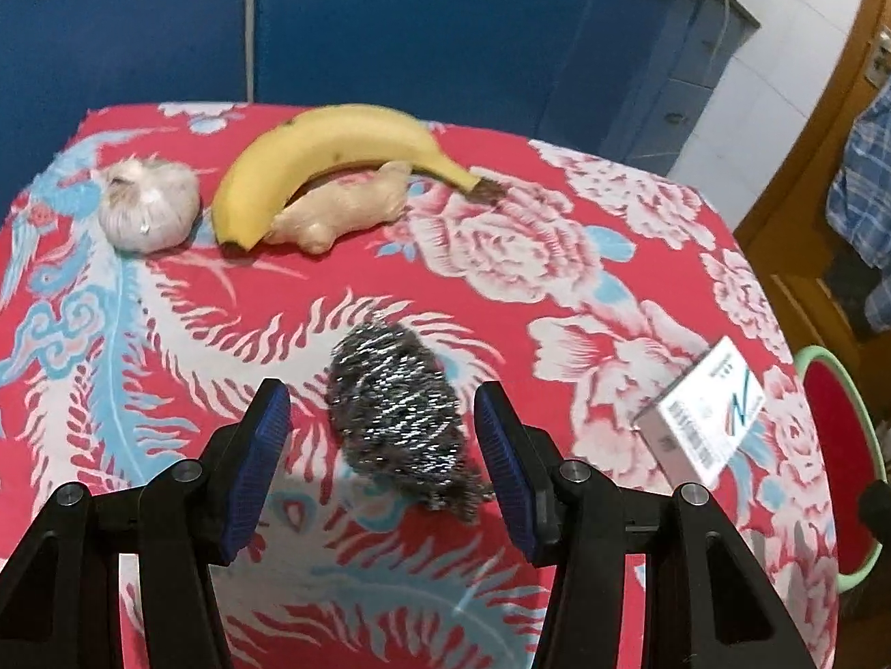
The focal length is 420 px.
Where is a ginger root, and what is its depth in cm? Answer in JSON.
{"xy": [348, 209], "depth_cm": 20.0}
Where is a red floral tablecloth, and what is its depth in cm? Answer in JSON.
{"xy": [532, 250], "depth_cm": 22.7}
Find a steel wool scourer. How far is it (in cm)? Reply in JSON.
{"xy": [396, 414], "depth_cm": 12.1}
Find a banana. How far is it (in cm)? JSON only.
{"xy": [320, 155], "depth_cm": 22.0}
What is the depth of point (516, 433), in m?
0.091
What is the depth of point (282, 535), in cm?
12.1
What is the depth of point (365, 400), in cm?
12.4
